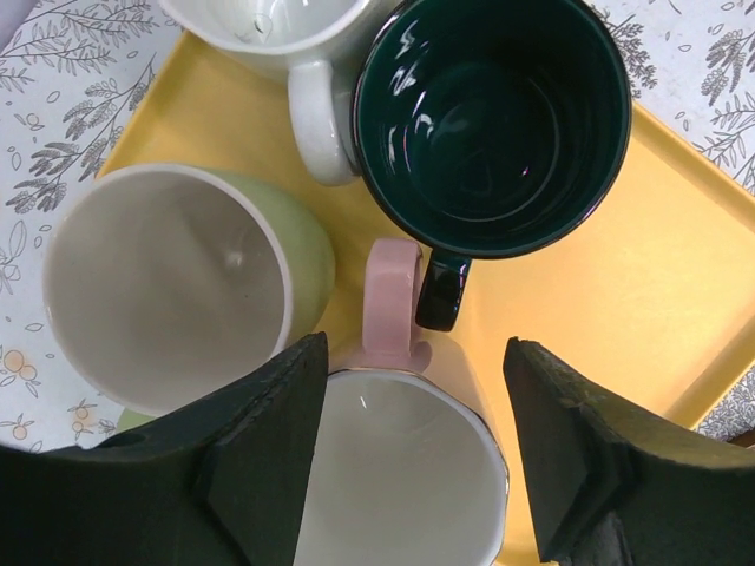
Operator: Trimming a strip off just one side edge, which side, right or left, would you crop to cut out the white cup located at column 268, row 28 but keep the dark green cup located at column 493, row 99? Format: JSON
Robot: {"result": "left"}
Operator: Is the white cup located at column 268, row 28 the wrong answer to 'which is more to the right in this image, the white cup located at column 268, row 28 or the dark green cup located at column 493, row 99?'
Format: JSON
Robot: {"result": "yes"}
